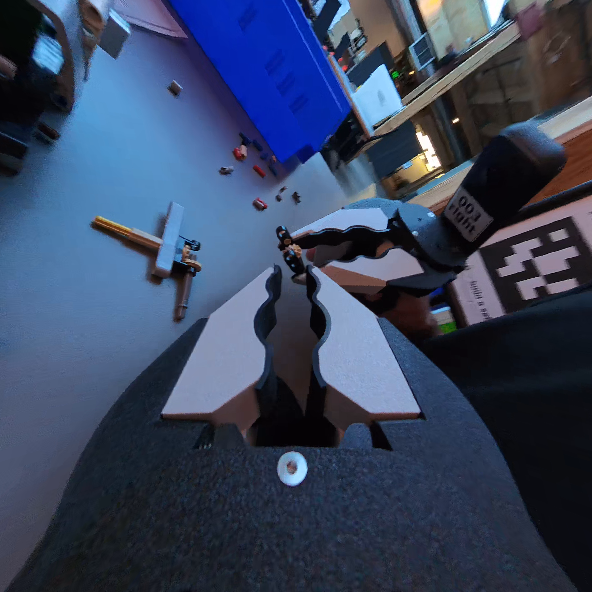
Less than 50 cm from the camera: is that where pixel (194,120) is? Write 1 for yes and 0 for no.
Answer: 1
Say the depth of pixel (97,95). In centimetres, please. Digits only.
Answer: 16
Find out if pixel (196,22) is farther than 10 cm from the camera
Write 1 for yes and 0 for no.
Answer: 1
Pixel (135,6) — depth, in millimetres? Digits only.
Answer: 223
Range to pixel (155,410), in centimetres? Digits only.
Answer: 6
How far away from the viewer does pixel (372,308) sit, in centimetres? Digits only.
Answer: 21
